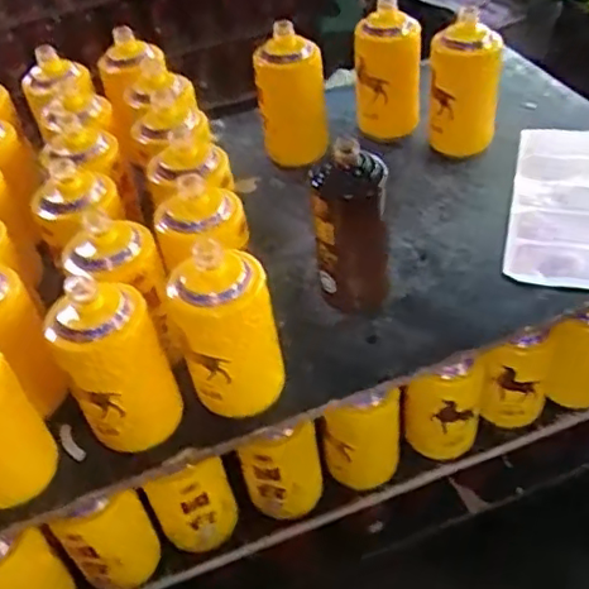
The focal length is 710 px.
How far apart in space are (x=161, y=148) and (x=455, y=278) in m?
0.374

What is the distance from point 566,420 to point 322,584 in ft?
1.291

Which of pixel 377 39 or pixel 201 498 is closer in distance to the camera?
pixel 201 498

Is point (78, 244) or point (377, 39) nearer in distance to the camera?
point (78, 244)

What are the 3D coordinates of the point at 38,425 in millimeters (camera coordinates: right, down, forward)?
(-238, 122, 666)

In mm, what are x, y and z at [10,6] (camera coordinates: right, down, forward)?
(-821, -832, 2106)

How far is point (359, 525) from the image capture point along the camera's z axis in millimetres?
1012

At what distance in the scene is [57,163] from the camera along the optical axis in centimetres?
76.5

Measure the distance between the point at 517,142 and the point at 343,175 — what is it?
435 millimetres

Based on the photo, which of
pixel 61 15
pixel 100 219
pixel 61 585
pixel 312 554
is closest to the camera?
pixel 100 219

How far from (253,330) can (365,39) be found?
1.829 ft

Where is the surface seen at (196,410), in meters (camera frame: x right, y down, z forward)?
(-0.100, 0.118, 0.728)

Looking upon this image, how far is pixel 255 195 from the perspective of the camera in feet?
3.455

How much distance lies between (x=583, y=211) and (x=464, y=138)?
0.649ft

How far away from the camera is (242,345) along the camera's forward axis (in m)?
0.638

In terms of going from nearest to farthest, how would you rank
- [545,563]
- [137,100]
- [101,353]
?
[101,353] < [137,100] < [545,563]

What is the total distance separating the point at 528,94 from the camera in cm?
120.9

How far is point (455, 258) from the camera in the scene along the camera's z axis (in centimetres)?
86.9

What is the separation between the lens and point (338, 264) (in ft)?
2.653

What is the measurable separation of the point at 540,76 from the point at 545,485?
0.663 meters

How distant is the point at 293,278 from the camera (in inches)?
34.20

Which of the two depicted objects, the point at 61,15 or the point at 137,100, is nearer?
the point at 137,100

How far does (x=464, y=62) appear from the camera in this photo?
3.089 feet
